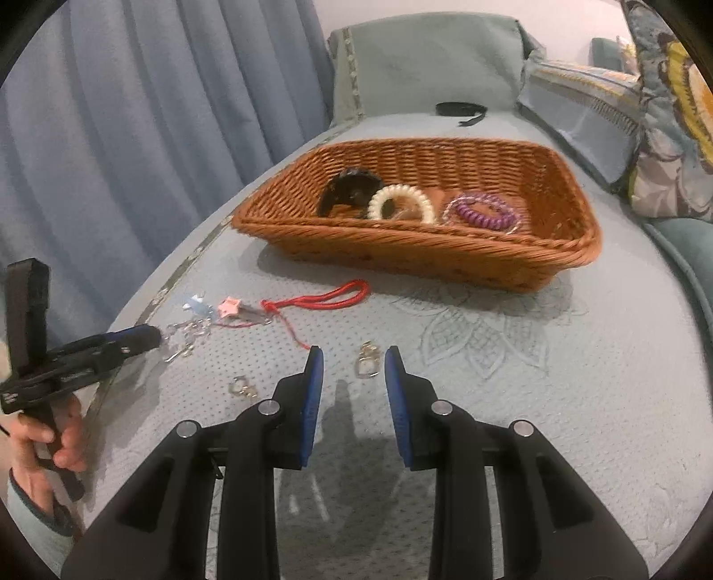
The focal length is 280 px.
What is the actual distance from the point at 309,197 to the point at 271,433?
0.278 m

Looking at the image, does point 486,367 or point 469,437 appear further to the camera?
point 486,367

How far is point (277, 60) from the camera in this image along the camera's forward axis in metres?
0.629

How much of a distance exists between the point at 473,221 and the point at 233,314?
216 mm

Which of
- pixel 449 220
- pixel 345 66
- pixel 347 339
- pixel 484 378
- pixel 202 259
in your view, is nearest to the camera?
pixel 484 378

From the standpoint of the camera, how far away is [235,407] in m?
0.162

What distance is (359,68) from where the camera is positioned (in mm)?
835

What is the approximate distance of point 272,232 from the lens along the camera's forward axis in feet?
0.639

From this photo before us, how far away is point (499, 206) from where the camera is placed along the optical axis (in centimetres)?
20.3

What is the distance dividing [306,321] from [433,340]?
9.4 centimetres

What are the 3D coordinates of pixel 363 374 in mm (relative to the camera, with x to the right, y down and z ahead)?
(5, 52, 162)

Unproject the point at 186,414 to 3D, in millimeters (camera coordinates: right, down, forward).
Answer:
(-128, 94, 163)

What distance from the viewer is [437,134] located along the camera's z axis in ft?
1.703

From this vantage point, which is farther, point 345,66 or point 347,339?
point 345,66

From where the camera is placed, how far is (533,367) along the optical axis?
0.135 m

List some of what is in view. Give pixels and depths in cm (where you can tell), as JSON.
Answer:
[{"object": "black band", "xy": [461, 109]}, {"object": "small silver clasp", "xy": [368, 360], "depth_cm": 16.8}, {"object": "purple coil band", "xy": [483, 212]}, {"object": "blue curtain", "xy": [133, 134]}, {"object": "black clip", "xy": [346, 190], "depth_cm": 24.9}, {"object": "cream coil band", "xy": [401, 202]}]

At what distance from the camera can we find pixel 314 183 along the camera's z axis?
1.026 feet

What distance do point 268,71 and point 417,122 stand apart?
49.4 centimetres
